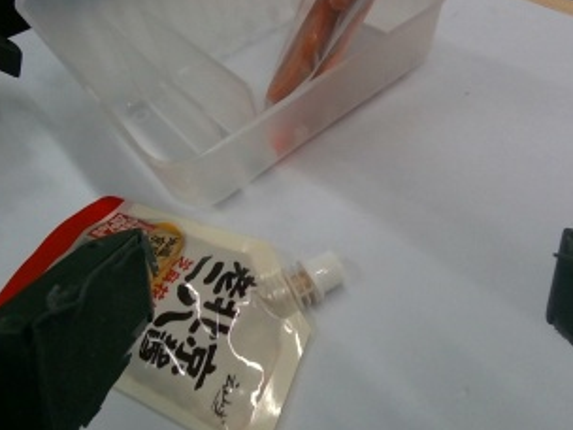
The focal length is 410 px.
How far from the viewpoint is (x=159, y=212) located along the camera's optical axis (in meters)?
0.251

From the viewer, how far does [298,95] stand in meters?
0.219

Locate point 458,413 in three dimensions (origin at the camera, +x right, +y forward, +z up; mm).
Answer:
(71, 163, -82)

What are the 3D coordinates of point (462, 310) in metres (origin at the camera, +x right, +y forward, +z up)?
(0.083, 0.188, -0.045)

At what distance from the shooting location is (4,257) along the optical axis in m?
0.249

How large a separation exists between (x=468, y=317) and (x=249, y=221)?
125 millimetres

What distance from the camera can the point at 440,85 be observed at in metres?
0.281

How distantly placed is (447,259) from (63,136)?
27.6 centimetres

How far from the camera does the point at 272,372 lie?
0.585ft

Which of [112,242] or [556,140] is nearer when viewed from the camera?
[112,242]

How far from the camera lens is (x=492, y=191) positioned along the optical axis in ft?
0.736

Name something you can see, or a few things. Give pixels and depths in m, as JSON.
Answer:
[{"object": "bin", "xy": [196, 106], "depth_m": 0.302}, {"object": "pouch", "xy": [196, 323], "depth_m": 0.186}]

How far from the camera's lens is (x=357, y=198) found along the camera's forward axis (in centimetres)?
23.5

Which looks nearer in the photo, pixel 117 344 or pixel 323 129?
pixel 117 344

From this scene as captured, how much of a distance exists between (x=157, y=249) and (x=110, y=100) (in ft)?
0.439

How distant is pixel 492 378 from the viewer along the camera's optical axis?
0.169 m

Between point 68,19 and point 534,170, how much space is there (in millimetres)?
290

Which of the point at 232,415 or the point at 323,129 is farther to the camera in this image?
the point at 323,129
